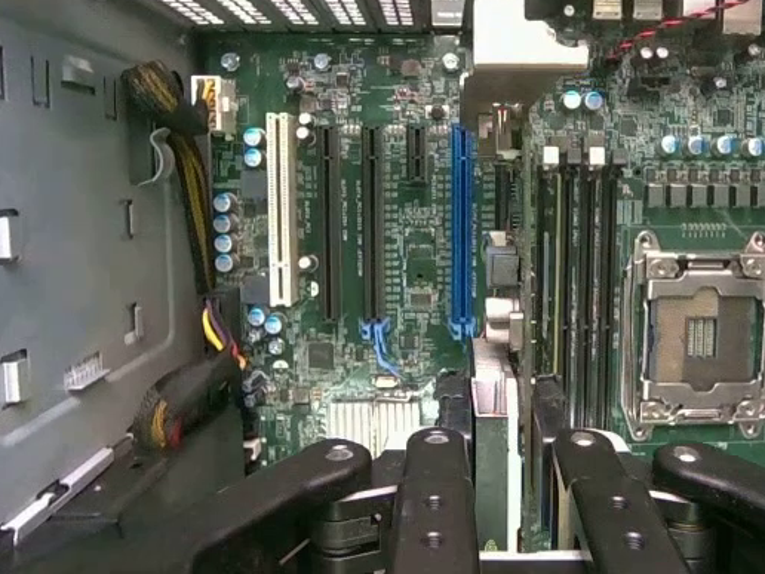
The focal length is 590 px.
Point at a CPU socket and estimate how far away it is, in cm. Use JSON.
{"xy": [700, 310], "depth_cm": 27.5}
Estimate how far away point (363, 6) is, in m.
0.226
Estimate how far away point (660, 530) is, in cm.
7.8
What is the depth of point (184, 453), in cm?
20.3
